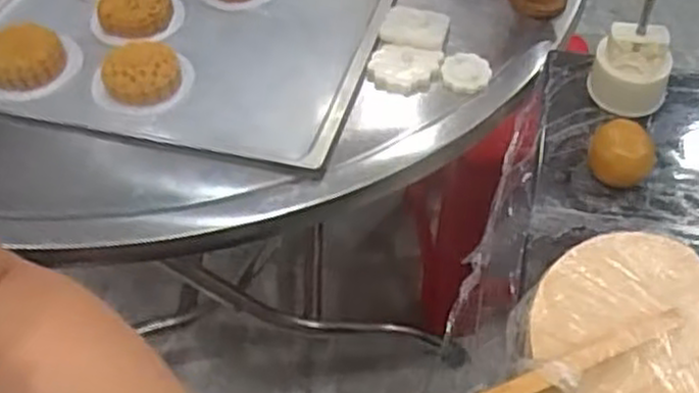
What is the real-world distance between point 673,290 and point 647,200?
4.81 inches

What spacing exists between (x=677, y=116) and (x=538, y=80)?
163 mm

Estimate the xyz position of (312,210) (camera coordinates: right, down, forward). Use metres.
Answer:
(-0.032, 0.012, 0.783)

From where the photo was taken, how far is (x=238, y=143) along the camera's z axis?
2.661 ft

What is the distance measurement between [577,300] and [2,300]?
0.407 meters

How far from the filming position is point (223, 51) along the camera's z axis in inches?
36.53

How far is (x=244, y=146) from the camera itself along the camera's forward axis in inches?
31.73

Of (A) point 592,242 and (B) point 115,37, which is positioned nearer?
(A) point 592,242

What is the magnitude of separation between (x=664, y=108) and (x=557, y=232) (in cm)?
19.9

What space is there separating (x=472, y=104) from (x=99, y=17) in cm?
44.5

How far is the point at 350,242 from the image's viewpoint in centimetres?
170.4

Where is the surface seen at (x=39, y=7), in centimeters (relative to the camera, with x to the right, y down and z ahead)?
(-36.1, -22.9, 98.8)

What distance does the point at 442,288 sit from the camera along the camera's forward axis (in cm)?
163.2

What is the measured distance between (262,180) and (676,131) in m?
0.421

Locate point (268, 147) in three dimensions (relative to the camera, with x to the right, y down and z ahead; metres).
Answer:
(-0.076, -0.051, 0.801)

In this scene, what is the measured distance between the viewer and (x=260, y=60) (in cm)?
90.9

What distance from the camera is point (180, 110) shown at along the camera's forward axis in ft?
2.827

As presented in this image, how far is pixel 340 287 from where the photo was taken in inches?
66.83

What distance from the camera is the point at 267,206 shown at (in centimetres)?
78.2
